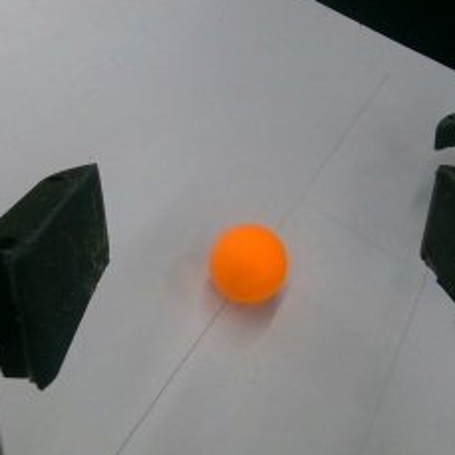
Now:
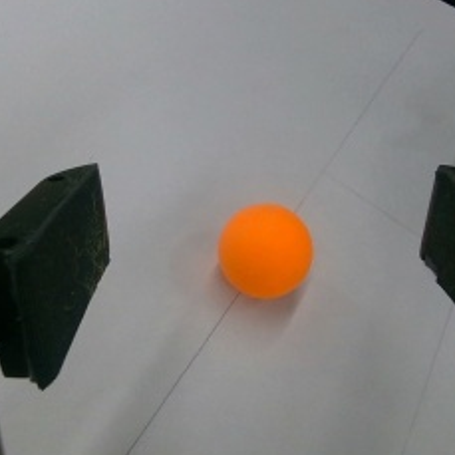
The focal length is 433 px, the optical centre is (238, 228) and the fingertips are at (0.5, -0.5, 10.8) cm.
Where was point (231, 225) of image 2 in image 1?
[218, 241]
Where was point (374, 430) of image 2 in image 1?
[344, 419]
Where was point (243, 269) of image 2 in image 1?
[230, 278]
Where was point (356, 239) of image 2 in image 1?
[329, 254]
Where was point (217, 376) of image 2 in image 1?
[207, 371]
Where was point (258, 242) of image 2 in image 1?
[241, 254]
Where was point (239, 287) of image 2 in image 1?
[227, 294]
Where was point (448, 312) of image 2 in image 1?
[409, 317]
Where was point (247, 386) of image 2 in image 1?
[233, 379]
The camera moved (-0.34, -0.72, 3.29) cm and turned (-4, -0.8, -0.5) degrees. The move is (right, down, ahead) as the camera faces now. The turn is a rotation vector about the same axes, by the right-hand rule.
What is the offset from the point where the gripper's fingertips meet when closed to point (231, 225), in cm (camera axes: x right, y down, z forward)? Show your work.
Same point in image 1: (218, 241)
Lens distortion: small
Corrected for the turn = (218, 241) rotated by (4, 0.8, 0.5) degrees = (224, 211)
Disparity in y = 211 - 225 = -14 px
Pixels from centre = 211 - 228 = -17 px
Depth = (focal length * move down - pixels from centre * move ahead) / disparity = (433 * (-0.72) - (-17) * 3.29) / (-14) = (-311.76 - (-55.93)) / (-14) = -255.83 / (-14) = 18.3 cm
Right of the camera = (x - centre x) * depth / focal length = (231 - 238) * 18.3 / 433 = -0.3 cm
Down from the camera = (y - centre y) * depth / focal length = (225 - 228) * 18.3 / 433 = -0.1 cm
From the fingertips = (right, down, depth) - fingertips = (-0.3, -0.1, 18.3) - (0.5, -0.5, 10.8) = (-0.8, 0.4, 7.5) cm
Between the fingers? no
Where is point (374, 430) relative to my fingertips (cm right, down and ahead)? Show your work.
Same point in image 1: (344, 419)
Lens distortion: small
Corrected for the turn = (344, 419) rotated by (4, 0.8, 0.5) degrees = (346, 385)
Disparity in y = 385 - 430 = -45 px
Pixels from centre = 385 - 228 = 157 px
Depth = (focal length * move down - pixels from centre * move ahead) / disparity = (433 * (-0.72) - 157 * 3.29) / (-45) = (-311.76 - 516.53) / (-45) = -828.29 / (-45) = 18.4 cm
Right of the camera = (x - centre x) * depth / focal length = (374 - 238) * 18.4 / 433 = 5.8 cm
Down from the camera = (y - centre y) * depth / focal length = (430 - 228) * 18.4 / 433 = 8.6 cm
From the fingertips = (right, down, depth) - fingertips = (5.8, 8.6, 18.4) - (0.5, -0.5, 10.8) = (5.3, 9.1, 7.6) cm
Between the fingers? no
